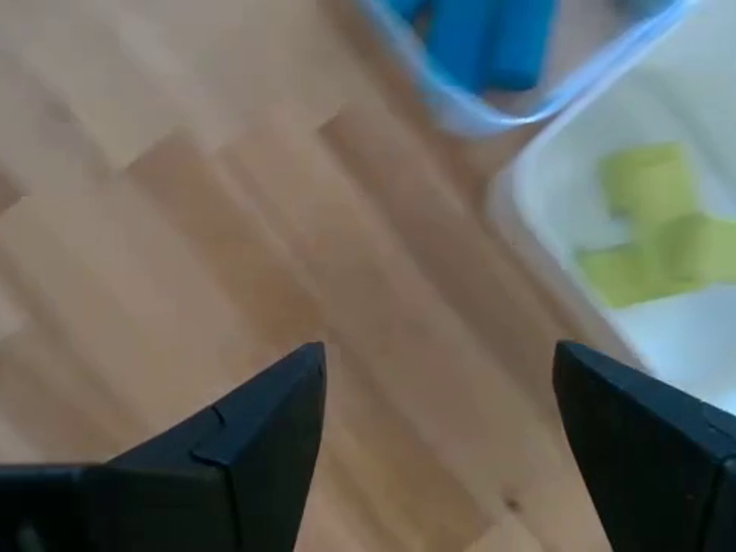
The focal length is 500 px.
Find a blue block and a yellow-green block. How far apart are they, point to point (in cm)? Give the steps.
Blue block: at (517, 60), depth ≈ 25.3 cm
Yellow-green block: at (715, 244), depth ≈ 23.6 cm
Gap in the image plane ≈ 13.2 cm
Depth gap = 25.3 - 23.6 = 1.7 cm
Straight-line distance = sqrt(gap in the image plane^2 + depth gap^2) = sqrt(13.2^2 + 1.7^2) = 13.3 cm
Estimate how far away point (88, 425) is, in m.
0.267
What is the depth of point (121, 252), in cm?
26.2
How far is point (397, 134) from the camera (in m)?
0.277
